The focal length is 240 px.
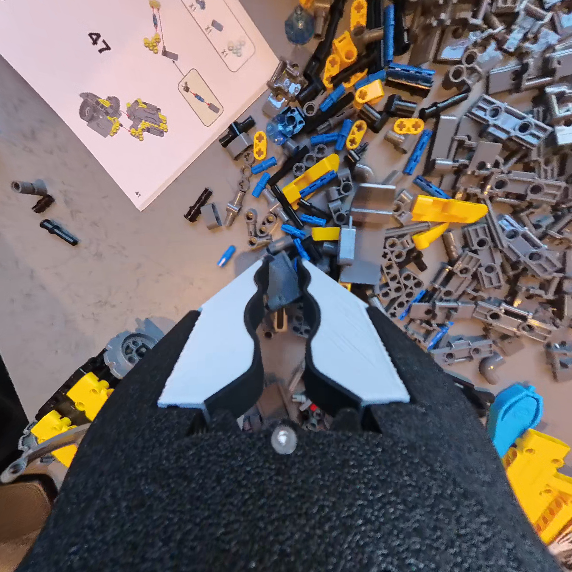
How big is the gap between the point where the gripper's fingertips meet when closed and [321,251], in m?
0.025

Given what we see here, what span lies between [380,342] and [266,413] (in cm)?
14.0

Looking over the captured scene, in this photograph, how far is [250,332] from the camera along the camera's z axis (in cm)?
8.4

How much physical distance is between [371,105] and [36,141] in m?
0.219

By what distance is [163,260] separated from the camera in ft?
0.565

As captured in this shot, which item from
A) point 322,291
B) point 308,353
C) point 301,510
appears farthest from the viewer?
point 322,291

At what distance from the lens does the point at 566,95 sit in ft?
0.383

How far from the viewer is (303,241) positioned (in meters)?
0.153

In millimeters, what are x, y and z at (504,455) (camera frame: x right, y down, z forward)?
(150, 116, 165)

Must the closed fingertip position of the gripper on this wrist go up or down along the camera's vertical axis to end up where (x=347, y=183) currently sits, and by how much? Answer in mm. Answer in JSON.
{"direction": "up", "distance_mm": 46}

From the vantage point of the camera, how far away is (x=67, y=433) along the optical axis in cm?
14.7

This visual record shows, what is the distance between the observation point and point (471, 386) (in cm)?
16.2

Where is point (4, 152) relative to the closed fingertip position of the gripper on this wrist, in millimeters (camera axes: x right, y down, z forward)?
(-195, -79, 14)

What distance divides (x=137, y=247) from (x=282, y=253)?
0.106 metres

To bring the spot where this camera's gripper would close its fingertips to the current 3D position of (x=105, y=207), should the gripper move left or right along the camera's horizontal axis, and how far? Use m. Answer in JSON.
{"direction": "left", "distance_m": 0.126}

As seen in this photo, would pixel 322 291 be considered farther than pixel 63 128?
No

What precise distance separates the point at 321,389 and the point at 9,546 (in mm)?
542

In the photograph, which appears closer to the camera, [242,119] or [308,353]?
[308,353]

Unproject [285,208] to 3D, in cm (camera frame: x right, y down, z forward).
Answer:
(0.0, -4.9, 15.1)

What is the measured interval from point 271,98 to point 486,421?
25.6 cm

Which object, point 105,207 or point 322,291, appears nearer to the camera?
point 322,291

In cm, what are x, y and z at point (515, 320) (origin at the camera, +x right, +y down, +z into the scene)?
(13.6, 2.0, 14.1)

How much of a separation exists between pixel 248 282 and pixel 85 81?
0.551 feet

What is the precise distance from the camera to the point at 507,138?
125mm

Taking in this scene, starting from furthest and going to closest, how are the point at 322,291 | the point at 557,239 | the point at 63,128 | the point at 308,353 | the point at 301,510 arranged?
the point at 63,128, the point at 557,239, the point at 322,291, the point at 308,353, the point at 301,510

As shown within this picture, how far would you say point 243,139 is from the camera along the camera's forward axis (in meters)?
0.142

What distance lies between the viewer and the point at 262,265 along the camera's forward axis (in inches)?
4.95
